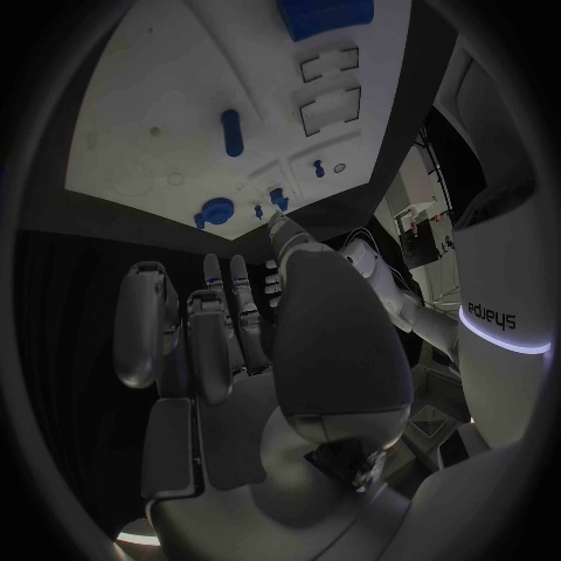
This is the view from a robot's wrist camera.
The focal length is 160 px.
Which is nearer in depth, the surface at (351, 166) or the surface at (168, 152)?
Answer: the surface at (168, 152)
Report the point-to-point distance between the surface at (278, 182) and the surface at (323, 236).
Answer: 45.9 centimeters
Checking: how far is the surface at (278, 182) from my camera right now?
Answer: 24.7 centimeters
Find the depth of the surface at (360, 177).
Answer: 27.9 centimeters
